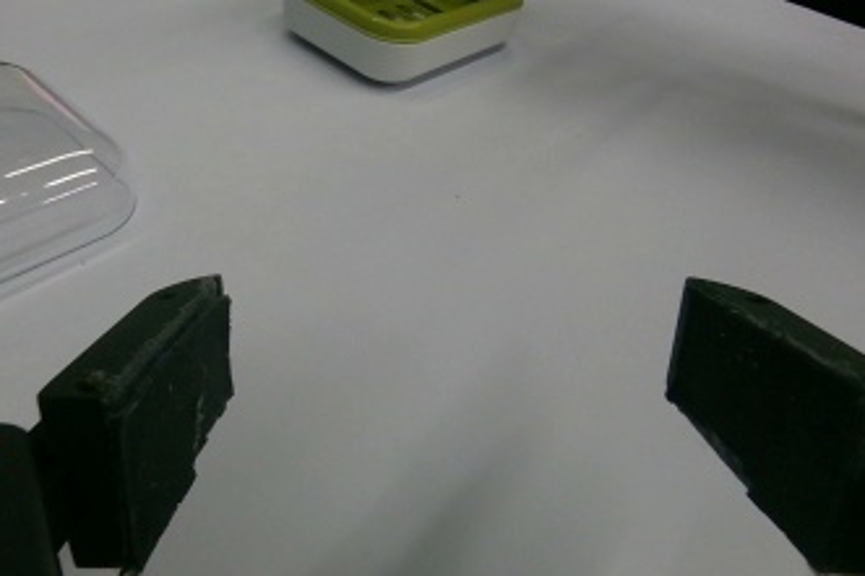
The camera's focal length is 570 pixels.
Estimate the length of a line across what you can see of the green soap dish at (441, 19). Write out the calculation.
Real size ~ 13.4 cm
Edges: (287, 19), (514, 19)
Apparent size = 514 - 287 = 227 px
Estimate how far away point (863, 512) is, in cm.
6.9
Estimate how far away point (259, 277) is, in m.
0.203
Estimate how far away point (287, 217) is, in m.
0.227
